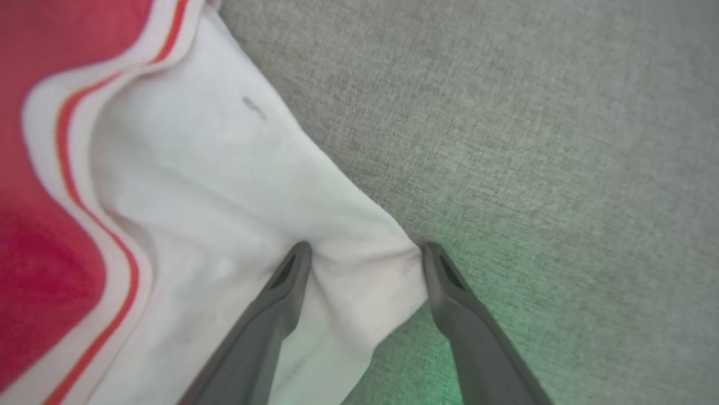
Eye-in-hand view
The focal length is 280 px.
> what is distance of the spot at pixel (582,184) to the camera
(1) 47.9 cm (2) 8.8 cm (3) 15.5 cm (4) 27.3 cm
2
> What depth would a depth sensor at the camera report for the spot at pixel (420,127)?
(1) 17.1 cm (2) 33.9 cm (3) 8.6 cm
3
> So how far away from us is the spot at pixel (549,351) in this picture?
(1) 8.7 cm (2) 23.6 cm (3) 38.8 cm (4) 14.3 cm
1
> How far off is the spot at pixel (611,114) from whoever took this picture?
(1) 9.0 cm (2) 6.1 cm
1
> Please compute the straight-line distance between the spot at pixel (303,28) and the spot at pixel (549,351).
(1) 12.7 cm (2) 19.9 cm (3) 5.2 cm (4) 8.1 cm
1
